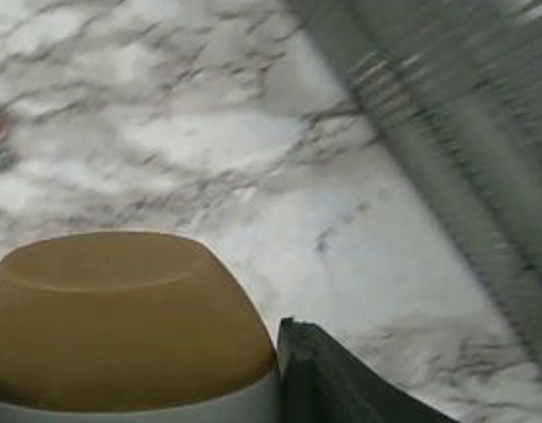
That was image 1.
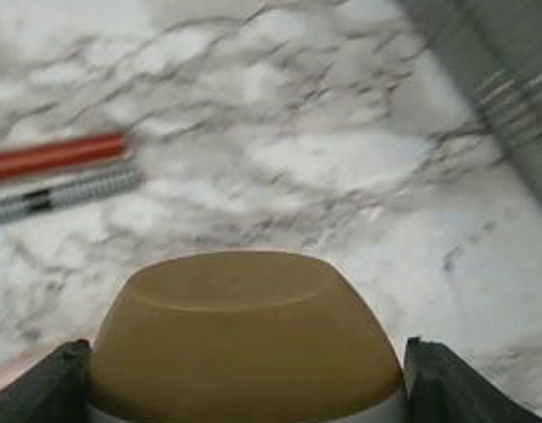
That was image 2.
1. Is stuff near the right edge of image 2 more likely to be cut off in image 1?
no
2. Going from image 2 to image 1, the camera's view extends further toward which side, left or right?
right
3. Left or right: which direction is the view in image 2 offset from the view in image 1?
left
